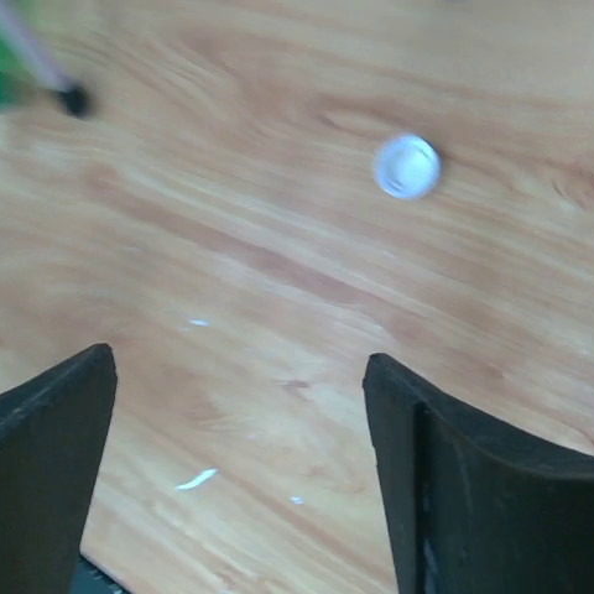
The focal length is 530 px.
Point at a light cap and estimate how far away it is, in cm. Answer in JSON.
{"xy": [406, 166], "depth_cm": 27.2}
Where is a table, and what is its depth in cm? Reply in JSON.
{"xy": [545, 309], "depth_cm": 25.9}
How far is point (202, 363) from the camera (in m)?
0.345
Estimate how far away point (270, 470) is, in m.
0.330
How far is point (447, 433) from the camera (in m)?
0.085
